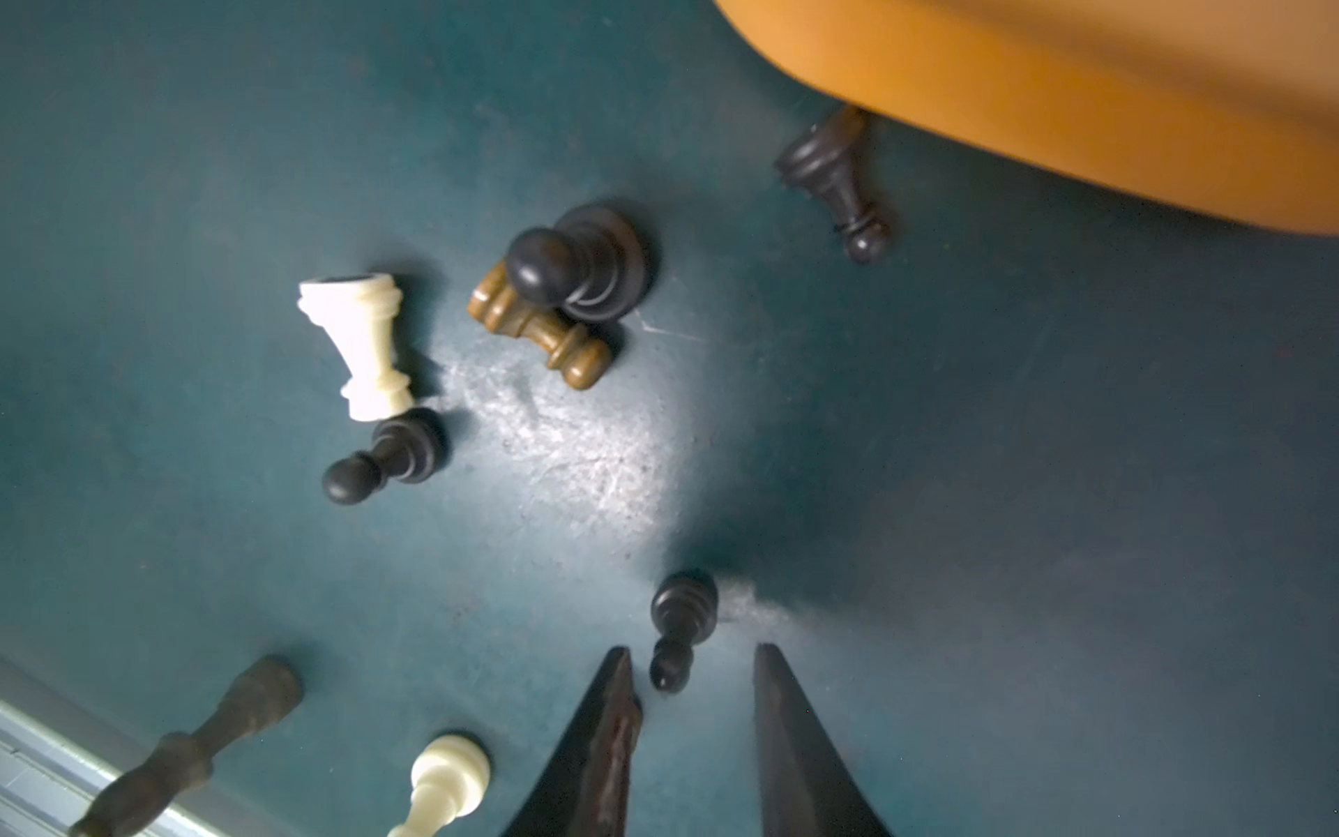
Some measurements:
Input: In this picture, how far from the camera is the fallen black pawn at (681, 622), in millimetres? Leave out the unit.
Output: 108
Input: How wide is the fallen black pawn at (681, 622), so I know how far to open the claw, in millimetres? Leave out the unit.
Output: 13
